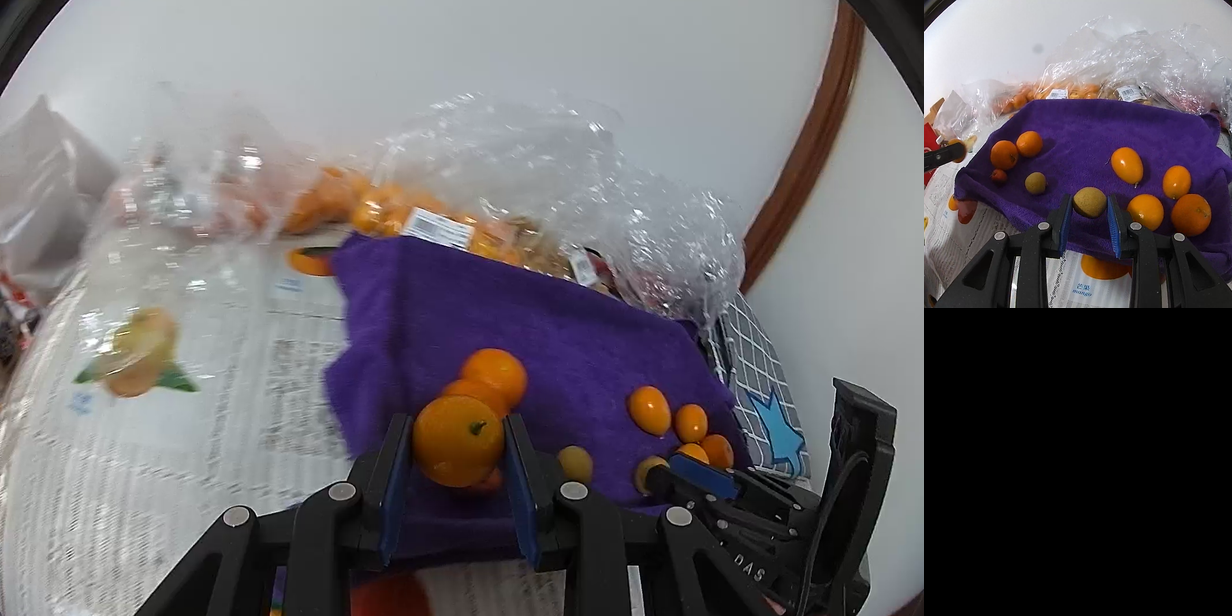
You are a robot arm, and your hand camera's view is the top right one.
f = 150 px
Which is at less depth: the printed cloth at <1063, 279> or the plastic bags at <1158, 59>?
The printed cloth.
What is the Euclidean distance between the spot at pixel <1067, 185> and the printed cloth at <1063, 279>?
10.3 cm.
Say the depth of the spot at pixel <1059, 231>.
7.3 cm.
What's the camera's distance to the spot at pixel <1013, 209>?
11.5 cm.
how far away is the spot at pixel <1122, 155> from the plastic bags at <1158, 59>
23.5 cm.
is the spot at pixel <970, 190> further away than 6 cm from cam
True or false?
True.
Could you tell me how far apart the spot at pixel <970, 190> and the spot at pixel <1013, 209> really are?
10.6 cm.
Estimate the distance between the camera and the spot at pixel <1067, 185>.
16.4 cm.
